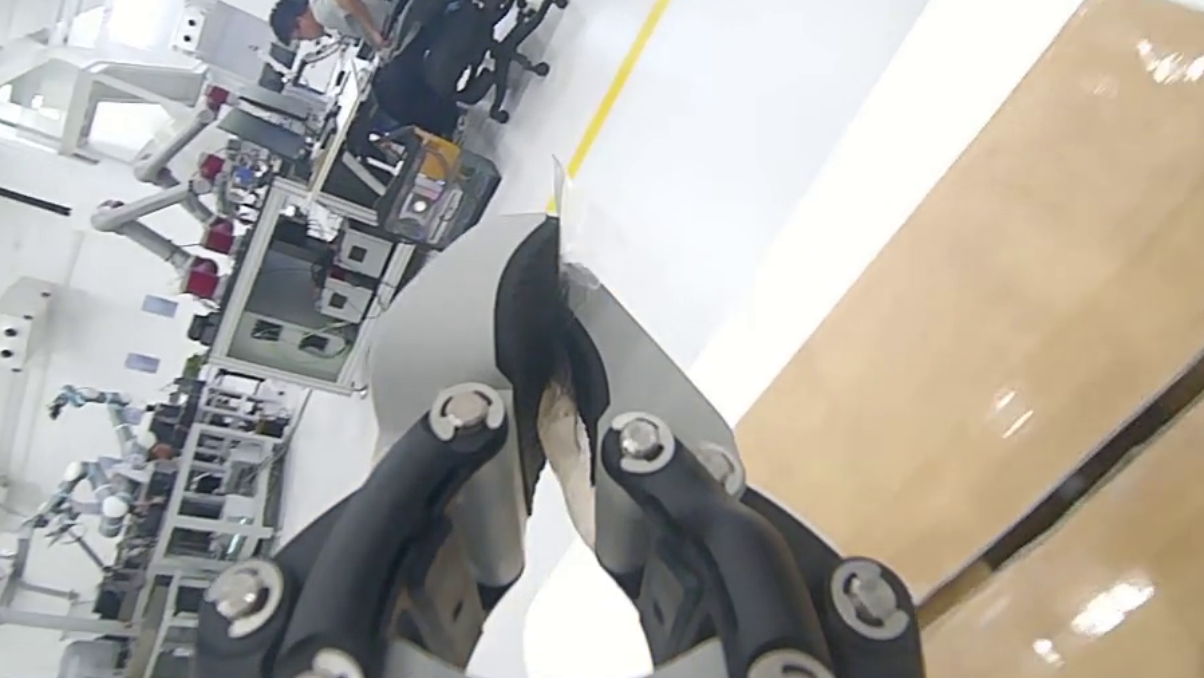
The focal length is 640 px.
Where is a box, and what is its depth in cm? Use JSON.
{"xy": [1133, 365], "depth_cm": 19.2}
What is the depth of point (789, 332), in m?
0.526
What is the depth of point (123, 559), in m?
4.241
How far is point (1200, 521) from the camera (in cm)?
16.6
